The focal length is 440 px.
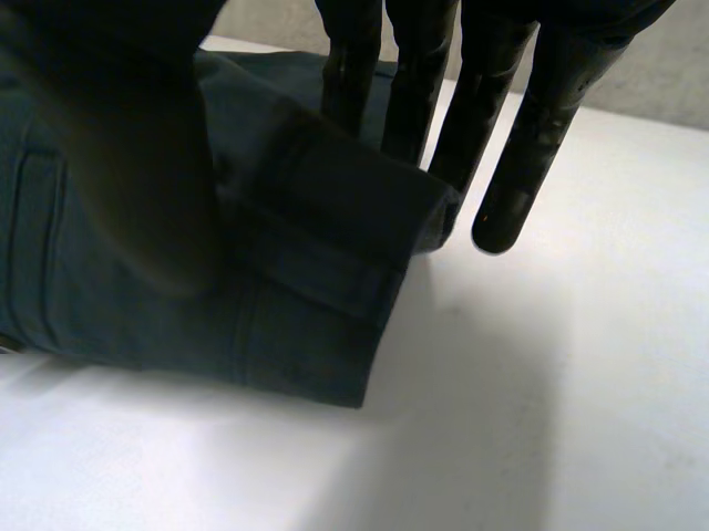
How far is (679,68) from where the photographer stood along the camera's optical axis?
516mm

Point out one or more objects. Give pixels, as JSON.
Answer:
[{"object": "shorts", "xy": [300, 278]}]

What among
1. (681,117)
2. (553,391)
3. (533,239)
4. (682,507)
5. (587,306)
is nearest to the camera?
(682,507)

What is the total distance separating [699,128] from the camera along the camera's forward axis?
531 mm

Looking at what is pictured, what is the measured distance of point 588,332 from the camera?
0.639 feet

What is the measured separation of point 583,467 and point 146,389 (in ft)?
0.489

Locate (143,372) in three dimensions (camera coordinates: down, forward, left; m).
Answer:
(0.041, 0.159, 0.076)

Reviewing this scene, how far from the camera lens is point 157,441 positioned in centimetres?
13.8

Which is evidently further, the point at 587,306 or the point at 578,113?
the point at 578,113

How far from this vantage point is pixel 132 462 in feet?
0.435

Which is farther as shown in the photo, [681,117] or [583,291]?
[681,117]

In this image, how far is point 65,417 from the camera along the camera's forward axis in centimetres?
14.3

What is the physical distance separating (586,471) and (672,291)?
13.6cm

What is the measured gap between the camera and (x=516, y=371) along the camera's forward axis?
0.567 ft

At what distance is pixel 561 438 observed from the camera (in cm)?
14.8

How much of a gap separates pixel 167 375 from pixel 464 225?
7.60 inches

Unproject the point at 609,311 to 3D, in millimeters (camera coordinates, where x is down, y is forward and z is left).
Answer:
(24, 209, -125)

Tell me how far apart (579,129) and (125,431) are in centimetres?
53.1
